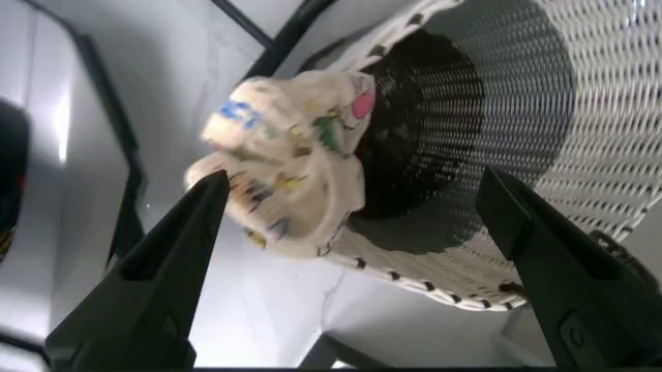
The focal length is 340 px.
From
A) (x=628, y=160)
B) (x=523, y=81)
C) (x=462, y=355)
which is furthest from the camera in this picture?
(x=462, y=355)

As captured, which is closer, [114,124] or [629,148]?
[114,124]

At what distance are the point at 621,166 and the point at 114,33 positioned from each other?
75.9cm

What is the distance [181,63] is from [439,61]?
0.462 meters

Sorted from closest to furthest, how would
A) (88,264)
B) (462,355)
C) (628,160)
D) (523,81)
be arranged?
1. (88,264)
2. (628,160)
3. (523,81)
4. (462,355)

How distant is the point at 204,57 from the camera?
58.1 centimetres

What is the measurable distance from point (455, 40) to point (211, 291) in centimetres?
65.8

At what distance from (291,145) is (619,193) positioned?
17.39 inches

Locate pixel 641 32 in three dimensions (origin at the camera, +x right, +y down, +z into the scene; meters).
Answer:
(0.354, -0.174, 0.378)

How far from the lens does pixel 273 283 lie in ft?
2.403

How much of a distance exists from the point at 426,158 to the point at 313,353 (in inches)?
20.58

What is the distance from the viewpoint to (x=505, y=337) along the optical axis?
102.9 cm

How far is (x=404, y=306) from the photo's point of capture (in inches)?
34.64

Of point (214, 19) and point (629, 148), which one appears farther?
point (214, 19)

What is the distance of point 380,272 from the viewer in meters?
0.263

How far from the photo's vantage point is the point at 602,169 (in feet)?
1.477

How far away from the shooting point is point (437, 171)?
685mm

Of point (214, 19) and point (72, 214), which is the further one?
point (214, 19)

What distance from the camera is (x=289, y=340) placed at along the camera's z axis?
77.8 cm

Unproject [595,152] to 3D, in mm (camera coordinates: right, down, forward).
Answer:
(378, -47, 474)

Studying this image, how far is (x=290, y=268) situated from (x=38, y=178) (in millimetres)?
494

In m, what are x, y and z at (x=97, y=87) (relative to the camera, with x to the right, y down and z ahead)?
(-0.232, -0.099, 0.334)

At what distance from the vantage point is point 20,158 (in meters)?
0.325
